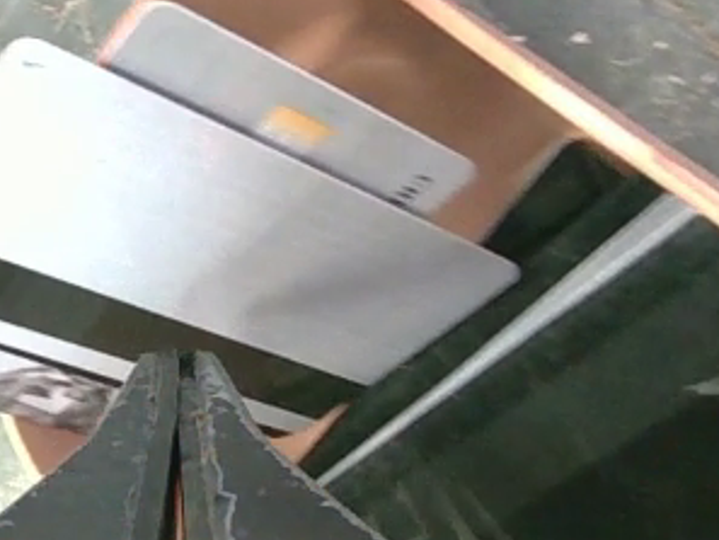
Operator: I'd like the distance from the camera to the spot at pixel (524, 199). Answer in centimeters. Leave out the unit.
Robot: 17.2
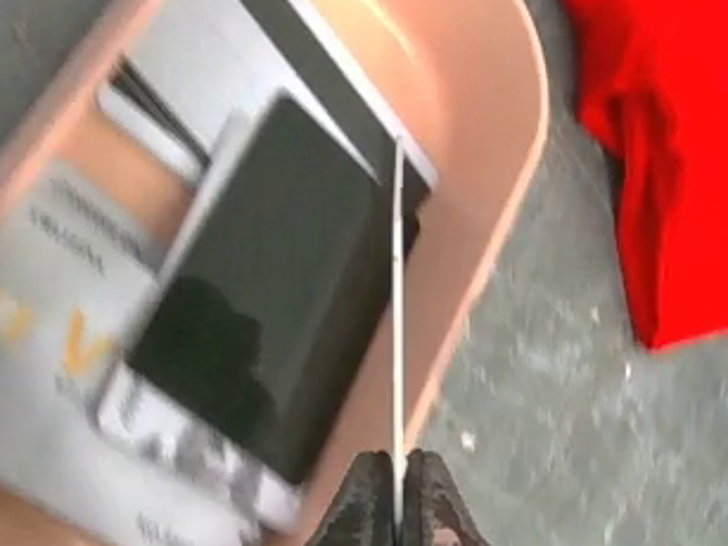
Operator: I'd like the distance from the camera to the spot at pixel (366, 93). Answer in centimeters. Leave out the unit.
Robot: 27.9
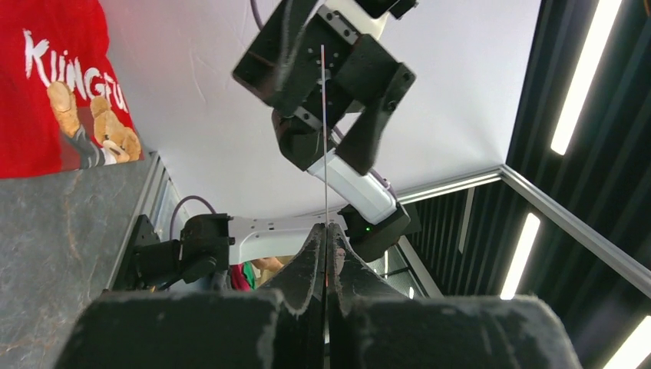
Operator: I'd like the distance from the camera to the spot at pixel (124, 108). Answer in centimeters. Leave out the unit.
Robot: 58.6
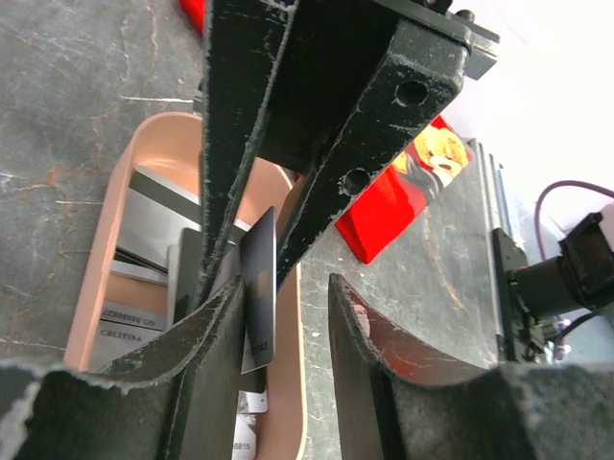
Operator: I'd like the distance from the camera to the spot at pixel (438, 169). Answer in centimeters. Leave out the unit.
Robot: 50.3
